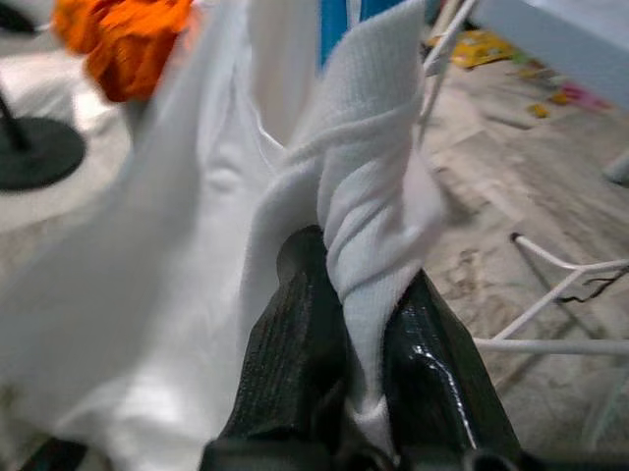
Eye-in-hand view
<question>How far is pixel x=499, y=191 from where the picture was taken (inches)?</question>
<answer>50.9 in</answer>
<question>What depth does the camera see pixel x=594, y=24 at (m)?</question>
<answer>0.357 m</answer>
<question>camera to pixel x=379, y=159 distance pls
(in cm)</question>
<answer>6.2 cm</answer>
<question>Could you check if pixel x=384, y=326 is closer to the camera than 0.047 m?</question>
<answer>no</answer>
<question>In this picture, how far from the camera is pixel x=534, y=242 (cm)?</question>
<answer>117.6 cm</answer>
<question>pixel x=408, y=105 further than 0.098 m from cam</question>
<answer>no</answer>
